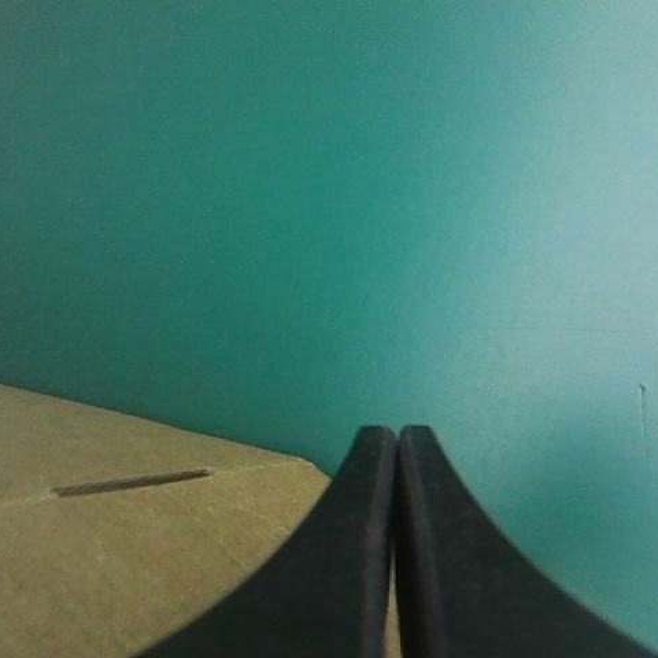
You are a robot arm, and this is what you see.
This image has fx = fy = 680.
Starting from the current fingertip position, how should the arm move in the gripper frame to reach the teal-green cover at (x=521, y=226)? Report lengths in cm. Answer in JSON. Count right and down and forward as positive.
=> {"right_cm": 5.1, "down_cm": -0.5, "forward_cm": 15.7}
